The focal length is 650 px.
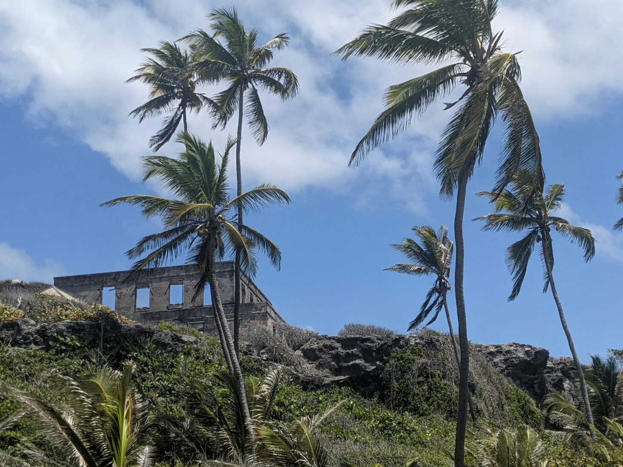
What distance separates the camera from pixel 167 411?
683 inches

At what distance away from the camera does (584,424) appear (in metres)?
23.7

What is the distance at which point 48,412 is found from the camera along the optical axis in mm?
11370

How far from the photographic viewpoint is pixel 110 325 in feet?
68.6

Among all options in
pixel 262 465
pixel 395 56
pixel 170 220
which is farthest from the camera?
pixel 170 220

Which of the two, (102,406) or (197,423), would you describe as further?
(197,423)

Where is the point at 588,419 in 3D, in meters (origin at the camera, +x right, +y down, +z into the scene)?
(9.77, 6.52, 22.86)

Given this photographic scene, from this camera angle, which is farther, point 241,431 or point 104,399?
point 241,431

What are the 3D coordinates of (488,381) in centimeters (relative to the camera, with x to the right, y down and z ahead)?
(661, 549, 2428)

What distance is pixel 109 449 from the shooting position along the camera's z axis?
11.5 meters

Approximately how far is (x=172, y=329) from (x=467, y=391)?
1252 cm

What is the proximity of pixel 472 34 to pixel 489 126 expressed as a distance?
2033 mm

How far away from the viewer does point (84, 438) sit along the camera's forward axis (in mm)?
11507

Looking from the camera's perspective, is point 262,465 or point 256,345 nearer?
point 262,465

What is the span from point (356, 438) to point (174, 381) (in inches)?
217

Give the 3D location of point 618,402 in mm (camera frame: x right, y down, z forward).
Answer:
(11914, 6548, 25129)

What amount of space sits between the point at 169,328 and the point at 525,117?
1438 cm

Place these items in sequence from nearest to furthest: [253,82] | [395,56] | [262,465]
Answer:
[262,465] < [395,56] < [253,82]

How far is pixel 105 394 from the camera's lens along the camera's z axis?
12.2 meters

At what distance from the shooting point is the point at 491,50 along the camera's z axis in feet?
45.5

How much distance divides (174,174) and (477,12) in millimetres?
9028

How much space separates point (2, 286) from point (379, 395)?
58.3 feet

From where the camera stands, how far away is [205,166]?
1779 cm
